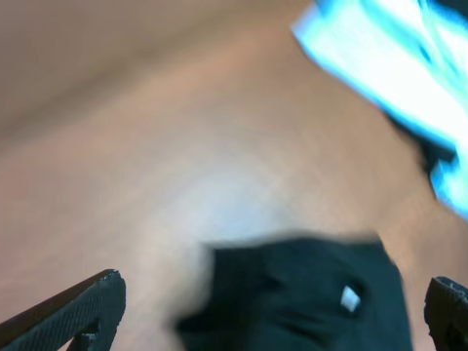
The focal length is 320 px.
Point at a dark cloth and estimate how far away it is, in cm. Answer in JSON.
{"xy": [274, 308], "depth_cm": 35.5}
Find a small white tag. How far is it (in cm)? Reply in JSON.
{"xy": [350, 300], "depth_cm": 36.4}
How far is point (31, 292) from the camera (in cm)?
33.7
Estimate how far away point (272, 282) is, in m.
0.366
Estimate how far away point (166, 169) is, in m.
0.396
